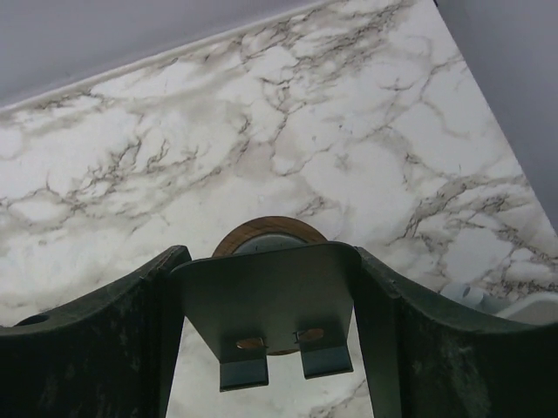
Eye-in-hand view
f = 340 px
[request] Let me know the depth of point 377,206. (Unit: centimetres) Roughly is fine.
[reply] Point 377,206 sits about 29 centimeters away.
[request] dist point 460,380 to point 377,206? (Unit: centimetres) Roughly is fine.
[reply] It comes to 24 centimeters.
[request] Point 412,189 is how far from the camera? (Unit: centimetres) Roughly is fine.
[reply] I'd estimate 29 centimeters.
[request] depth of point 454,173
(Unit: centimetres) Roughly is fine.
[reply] Depth: 29 centimeters.
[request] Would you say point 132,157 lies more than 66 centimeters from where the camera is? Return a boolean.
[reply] False
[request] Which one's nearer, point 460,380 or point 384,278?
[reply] Point 460,380, by the look of it.
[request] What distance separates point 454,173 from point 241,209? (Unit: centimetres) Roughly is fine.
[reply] I'd say 19 centimeters.
